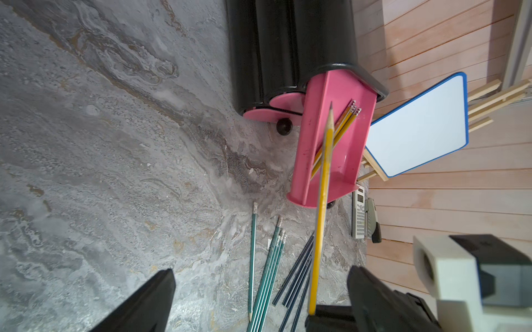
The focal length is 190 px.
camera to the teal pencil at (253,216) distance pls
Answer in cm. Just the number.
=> 31.9
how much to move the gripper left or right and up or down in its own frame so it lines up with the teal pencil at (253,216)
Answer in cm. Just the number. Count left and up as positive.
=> (+1.2, -12.2)
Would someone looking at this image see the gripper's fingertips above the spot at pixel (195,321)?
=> yes
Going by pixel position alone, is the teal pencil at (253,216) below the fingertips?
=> no
